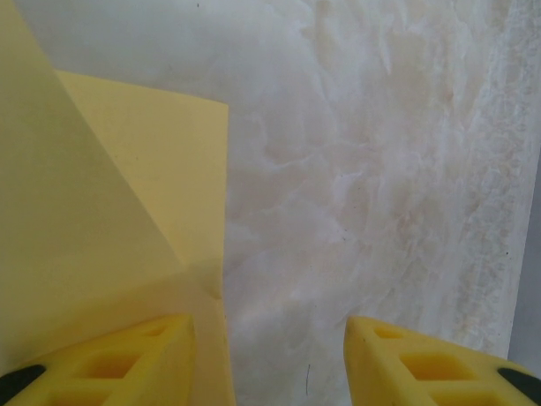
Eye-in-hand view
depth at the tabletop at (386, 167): 16.9cm.
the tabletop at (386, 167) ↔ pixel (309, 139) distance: 6.2cm.
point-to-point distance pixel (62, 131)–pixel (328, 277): 11.2cm.
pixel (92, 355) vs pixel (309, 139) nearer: Pixel (92, 355).
